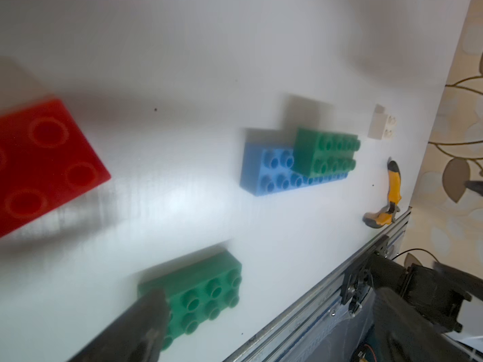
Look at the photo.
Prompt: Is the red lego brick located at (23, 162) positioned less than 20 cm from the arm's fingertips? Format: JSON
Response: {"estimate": true}

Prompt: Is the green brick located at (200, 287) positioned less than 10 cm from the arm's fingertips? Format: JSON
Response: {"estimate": true}

